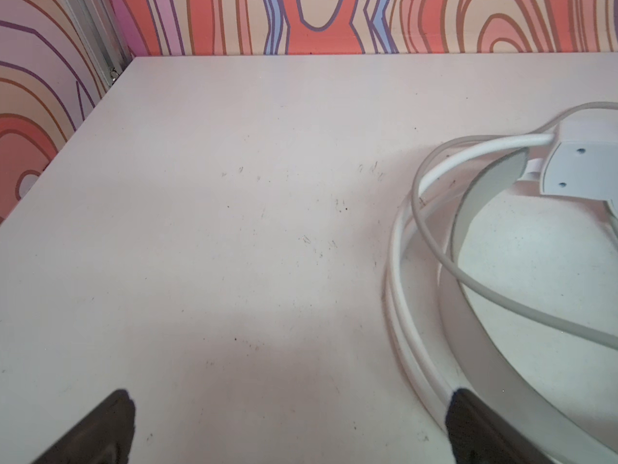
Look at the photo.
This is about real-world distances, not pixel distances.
Question: Can you measure the point at (255,31) to the point at (129,203)? Roughly is fine. Tell me briefly.
Answer: roughly 268 mm

Question: Can you tell how far the point at (255,31) is from the camera? Roughly is fine. Tell me briefly.
Answer: Looks like 391 mm.

Question: At what distance from the camera does the point at (589,232) appear? Roughly is fine. Tell me briefly.
Answer: Roughly 216 mm from the viewpoint.

